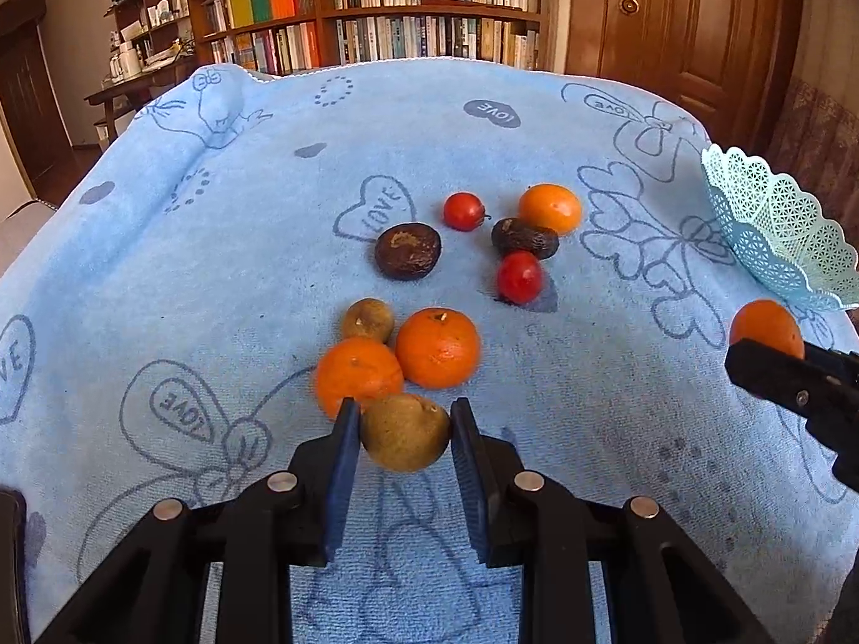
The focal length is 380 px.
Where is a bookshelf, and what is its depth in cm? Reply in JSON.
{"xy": [324, 13], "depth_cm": 107.5}
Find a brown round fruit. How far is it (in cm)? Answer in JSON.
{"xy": [407, 249], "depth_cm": 21.3}
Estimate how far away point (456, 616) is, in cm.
10.9
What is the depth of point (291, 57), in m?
1.320
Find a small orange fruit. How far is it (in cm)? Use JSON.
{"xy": [439, 340], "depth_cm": 16.3}
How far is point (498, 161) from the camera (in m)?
0.311
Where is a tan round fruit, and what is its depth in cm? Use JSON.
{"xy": [404, 430], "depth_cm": 10.8}
